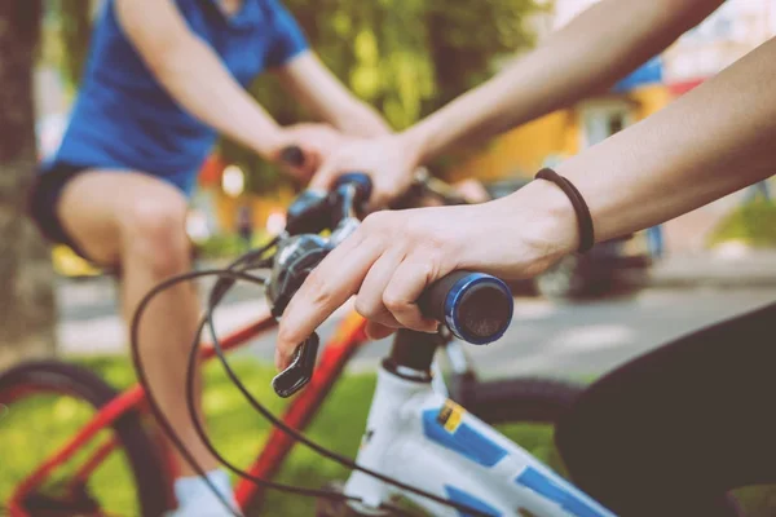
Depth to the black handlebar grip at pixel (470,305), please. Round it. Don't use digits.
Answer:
sixty-one centimetres
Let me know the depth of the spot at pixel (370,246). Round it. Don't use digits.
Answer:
sixty-six centimetres
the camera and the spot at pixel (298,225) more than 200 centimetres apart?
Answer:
no
